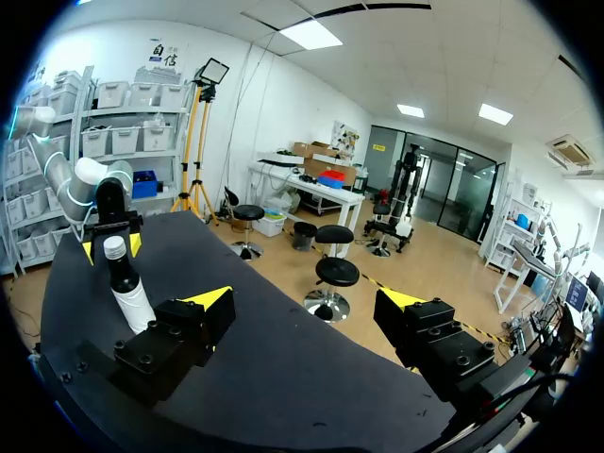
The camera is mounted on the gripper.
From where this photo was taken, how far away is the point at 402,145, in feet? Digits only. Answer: 15.5
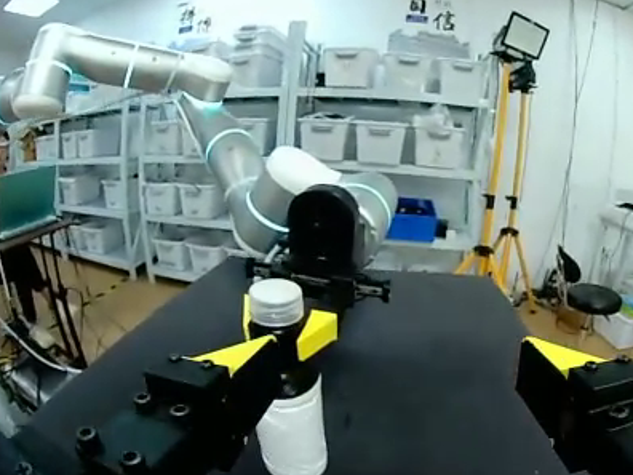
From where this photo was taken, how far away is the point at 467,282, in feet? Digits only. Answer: 2.4
